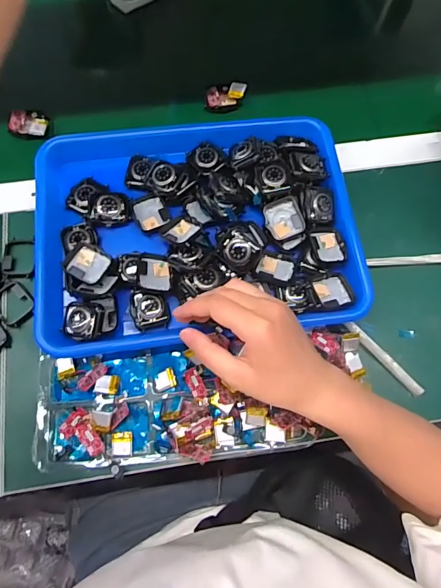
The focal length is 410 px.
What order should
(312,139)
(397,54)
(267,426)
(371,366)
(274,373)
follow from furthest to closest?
(397,54) > (312,139) > (371,366) > (267,426) > (274,373)

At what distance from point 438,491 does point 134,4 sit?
0.687m

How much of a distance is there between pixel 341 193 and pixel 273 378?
0.230m

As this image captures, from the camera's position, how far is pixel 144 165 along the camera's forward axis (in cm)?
45.2

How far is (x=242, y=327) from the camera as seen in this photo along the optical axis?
0.300m

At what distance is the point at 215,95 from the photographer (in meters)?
0.506

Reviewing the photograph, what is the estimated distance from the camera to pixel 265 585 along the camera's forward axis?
0.289m

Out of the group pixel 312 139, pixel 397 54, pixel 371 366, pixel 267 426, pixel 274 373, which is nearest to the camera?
pixel 274 373

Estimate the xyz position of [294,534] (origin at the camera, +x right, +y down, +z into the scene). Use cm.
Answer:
(6.5, 20.8, 35.2)

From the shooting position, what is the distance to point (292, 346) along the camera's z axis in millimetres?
305

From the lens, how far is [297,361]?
309 millimetres

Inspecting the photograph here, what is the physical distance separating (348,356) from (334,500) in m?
0.175

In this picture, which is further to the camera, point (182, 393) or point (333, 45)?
point (333, 45)

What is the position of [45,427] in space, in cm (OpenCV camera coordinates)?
(-16.7, 12.7, 38.8)

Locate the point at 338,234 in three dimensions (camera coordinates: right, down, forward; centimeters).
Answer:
(12.4, -6.2, 42.6)

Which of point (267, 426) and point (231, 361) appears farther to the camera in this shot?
point (267, 426)

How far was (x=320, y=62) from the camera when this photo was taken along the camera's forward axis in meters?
1.734

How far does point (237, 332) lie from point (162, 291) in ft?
0.420

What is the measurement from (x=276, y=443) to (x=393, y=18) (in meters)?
1.691

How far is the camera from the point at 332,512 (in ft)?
1.486

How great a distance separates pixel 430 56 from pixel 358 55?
10.73 inches

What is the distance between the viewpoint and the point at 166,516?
53.0 centimetres

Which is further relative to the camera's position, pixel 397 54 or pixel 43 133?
pixel 397 54
